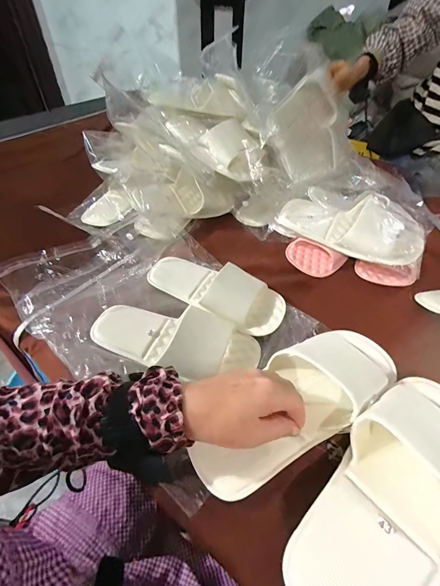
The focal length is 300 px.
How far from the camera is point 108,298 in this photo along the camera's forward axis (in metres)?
0.46

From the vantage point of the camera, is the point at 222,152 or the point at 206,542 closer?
the point at 206,542

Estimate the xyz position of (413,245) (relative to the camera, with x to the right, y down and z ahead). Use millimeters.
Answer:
(308, -76, 479)

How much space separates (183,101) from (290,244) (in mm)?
425

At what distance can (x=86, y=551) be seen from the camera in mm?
433

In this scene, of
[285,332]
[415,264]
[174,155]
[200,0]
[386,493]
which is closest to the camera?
[386,493]

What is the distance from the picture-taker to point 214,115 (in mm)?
628

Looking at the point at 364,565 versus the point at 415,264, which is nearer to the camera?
the point at 364,565

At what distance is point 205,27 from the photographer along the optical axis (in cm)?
145.0

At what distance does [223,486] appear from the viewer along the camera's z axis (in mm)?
292

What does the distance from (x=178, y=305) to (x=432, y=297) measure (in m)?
0.40

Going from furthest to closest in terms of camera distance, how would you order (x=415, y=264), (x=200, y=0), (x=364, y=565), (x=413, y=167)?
(x=200, y=0) → (x=413, y=167) → (x=415, y=264) → (x=364, y=565)

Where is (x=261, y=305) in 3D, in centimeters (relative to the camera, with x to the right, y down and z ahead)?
(6.1, 1.9, 44.2)

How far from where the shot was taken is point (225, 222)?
625 millimetres

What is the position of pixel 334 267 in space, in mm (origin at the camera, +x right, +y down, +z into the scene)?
(201, -46, 529)

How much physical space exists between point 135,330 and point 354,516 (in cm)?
31.3

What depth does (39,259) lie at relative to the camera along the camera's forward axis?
0.43 meters

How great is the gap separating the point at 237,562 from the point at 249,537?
0.02 m

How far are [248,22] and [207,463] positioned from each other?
2.07 metres

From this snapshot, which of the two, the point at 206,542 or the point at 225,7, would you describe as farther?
the point at 225,7

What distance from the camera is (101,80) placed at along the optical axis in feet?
1.98

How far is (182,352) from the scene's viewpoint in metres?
0.38

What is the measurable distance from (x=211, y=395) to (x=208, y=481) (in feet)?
0.34
